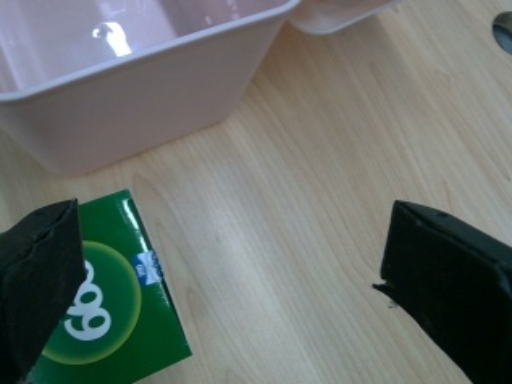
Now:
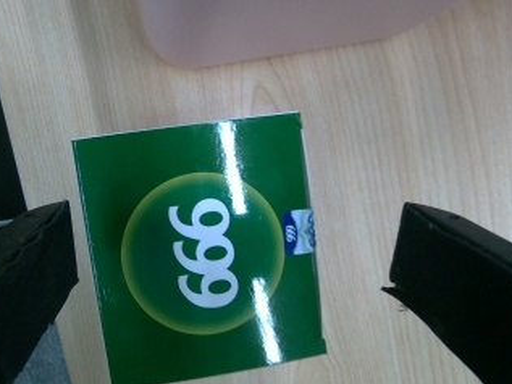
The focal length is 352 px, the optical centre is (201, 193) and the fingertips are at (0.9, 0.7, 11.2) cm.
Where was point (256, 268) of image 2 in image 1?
[120, 301]
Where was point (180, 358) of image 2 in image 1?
out of view
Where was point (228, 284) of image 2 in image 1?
[102, 318]
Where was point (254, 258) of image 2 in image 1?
[117, 294]
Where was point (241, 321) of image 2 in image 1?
[120, 343]
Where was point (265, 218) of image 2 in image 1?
[119, 264]
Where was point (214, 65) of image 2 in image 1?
[97, 168]
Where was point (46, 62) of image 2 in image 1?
out of view
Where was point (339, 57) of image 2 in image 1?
[191, 141]
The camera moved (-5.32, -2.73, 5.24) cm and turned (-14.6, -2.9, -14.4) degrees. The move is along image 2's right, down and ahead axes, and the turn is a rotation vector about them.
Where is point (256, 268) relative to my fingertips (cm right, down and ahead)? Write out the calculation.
In image 1: (120, 301)
Lens distortion: small
Corrected for the turn = (120, 301) rotated by (14.6, 2.9, 14.4) degrees = (129, 188)
Parallax in x = 129 − 256 = -127 px
Pixels from centre = 129 − 201 = -72 px
Depth = (focal length × move right − pixels from centre × move ahead) / parallax = (352 × (-5.32) − (-72) × 5.24) / (-127) = (-1872.64 − (-377.28)) / (-127) = -1495.36 / (-127) = 11.8 cm
Right of the camera = (x − centre x) × depth / focal length = (256 − 201) × 11.8 / 352 = 1.8 cm
Down from the camera = (y − centre y) × depth / focal length = (268 − 193) × 11.8 / 352 = 2.5 cm
Offset = (right, down, depth) − fingertips = (1.8, 2.5, 11.8) − (0.9, 0.7, 11.2) = (0.9, 1.8, 0.6) cm
Would the fingertips close on that exact spot? no
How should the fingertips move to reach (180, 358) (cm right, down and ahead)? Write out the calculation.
In image 1: out of view, so can't triangulate
Depth ≈ 11.9 cm
Right of the camera = (x − centre x) × depth / focal length = (180 − 201) × 11.9 / 352 = -0.7 cm
Down from the camera = (y − centre y) × depth / focal length = (358 − 193) × 11.9 / 352 = 5.6 cm
Offset = (right, down, depth) − fingertips = (-0.7, 5.6, 11.9) − (0.9, 0.7, 11.2) = (-1.6, 4.9, 0.7) cm
Would the fingertips close on that exact spot? no
